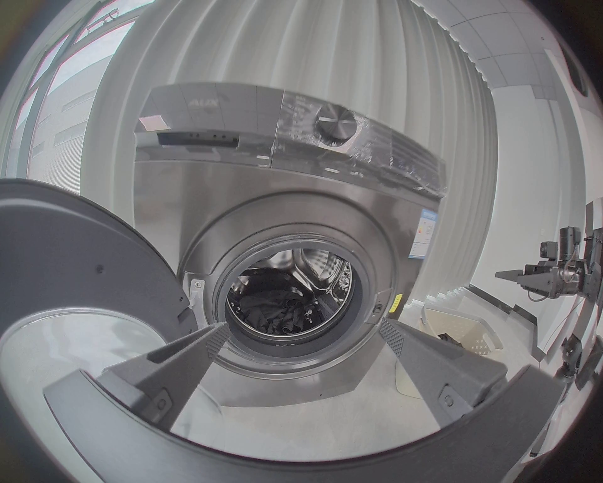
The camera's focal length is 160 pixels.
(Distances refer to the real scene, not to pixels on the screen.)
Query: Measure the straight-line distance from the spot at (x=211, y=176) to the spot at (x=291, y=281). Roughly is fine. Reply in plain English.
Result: approx 48 cm
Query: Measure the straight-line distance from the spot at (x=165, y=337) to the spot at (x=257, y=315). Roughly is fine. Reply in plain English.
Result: approx 34 cm
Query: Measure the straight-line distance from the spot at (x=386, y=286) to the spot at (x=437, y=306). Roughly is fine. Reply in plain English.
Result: approx 144 cm
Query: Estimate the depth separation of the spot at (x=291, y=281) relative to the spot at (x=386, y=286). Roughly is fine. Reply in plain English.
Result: by 27 cm
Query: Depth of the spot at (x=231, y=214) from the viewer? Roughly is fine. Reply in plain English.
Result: Depth: 22 cm.
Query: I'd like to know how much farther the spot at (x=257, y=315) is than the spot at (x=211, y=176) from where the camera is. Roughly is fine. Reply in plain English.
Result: It's 28 cm farther away.
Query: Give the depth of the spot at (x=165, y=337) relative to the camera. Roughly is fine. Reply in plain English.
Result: It's 15 cm away.
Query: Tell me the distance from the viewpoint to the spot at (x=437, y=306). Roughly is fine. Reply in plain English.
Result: About 117 cm from the camera.
